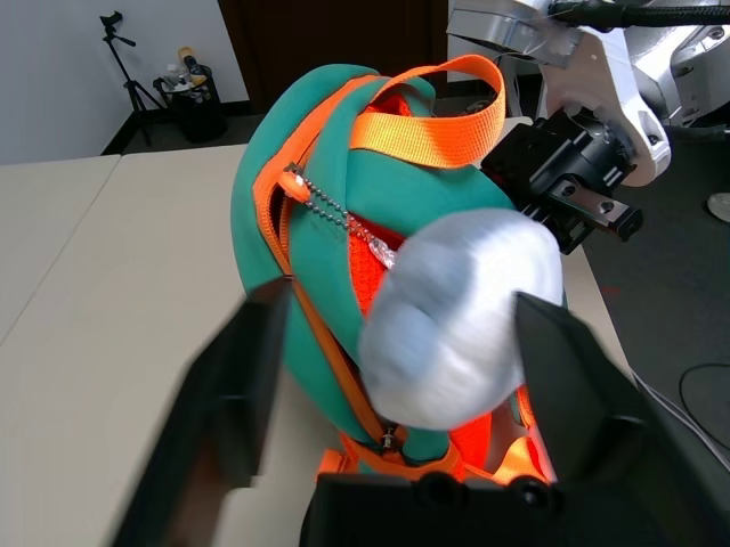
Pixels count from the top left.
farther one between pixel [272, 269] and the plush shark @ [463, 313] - Pixel [272, 269]
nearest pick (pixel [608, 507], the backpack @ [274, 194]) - Pixel [608, 507]
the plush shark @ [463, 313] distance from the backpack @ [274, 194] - 9.3 centimeters
